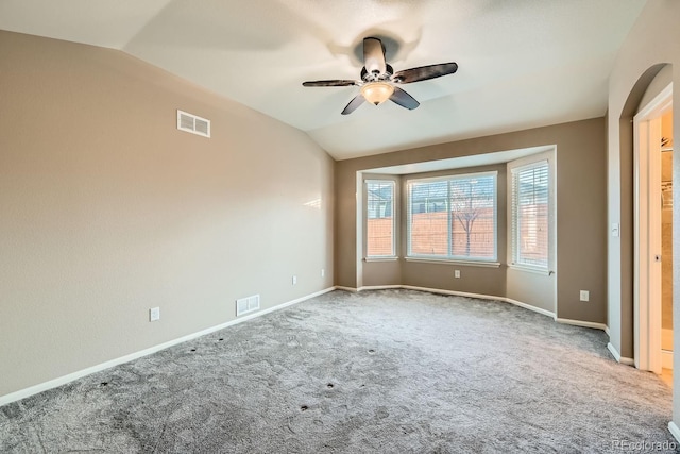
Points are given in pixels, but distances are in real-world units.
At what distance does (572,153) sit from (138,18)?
481 centimetres

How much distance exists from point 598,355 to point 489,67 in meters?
3.02

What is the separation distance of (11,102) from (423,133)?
14.7 feet

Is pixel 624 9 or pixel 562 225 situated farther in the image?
pixel 562 225

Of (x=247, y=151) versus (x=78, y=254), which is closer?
(x=78, y=254)

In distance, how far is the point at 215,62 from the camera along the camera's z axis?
2865 mm

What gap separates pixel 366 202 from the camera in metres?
5.74

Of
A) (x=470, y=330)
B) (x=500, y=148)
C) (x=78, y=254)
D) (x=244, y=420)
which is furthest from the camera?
(x=500, y=148)

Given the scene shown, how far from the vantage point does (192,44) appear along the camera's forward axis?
257cm

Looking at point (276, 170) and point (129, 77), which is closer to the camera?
point (129, 77)

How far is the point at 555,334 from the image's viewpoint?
11.0ft

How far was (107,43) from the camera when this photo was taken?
2533mm

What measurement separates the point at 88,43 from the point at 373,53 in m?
2.44

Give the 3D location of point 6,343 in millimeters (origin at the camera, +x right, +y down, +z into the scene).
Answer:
(-2425, 851, 2115)

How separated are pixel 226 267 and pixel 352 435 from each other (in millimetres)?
2558

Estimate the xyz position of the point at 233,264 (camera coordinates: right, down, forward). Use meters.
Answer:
(-1.38, 0.48, 3.76)

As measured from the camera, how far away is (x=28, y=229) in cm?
220

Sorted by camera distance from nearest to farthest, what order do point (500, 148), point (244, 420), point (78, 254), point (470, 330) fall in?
point (244, 420), point (78, 254), point (470, 330), point (500, 148)

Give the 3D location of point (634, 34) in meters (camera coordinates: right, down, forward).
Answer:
(2.31, -1.51, 2.28)

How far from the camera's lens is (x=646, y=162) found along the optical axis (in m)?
2.46

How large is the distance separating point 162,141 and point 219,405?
2562 millimetres

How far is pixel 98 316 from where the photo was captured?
8.41 ft

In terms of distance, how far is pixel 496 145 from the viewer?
4.32 meters
